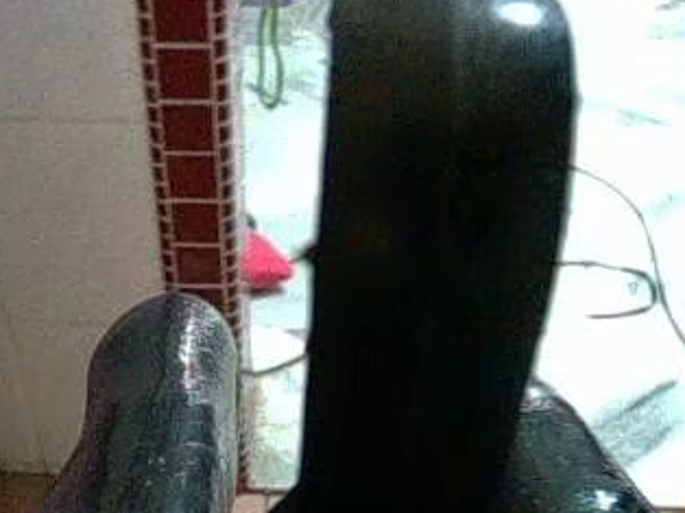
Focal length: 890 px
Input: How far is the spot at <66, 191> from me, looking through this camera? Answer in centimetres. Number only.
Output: 81.6
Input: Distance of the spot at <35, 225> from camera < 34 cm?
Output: No
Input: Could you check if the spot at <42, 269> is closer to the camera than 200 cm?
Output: Yes
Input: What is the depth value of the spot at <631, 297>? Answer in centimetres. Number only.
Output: 137.1
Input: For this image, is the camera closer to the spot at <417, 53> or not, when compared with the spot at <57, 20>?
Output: Yes
